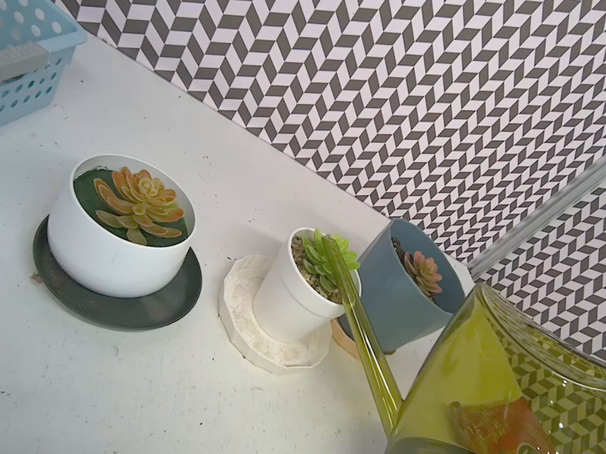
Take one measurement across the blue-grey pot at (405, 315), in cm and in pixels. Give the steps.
True size ~ 12.8 cm
Opposite edges: (381, 232), (429, 333)
Size in pixels = sqrt((429 - 381)**2 + (333 - 232)**2) = 112 px
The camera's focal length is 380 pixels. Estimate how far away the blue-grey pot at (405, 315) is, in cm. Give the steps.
Depth = focal length * true size / size in pixels = 380 * 12.8 / 112 = 43.4 cm
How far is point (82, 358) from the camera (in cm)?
28.2
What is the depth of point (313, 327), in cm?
39.2
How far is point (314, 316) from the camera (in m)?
0.376
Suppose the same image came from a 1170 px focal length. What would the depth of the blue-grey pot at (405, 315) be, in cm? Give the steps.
Depth = focal length * true size / size in pixels = 1170 * 12.8 / 112 = 133.7 cm
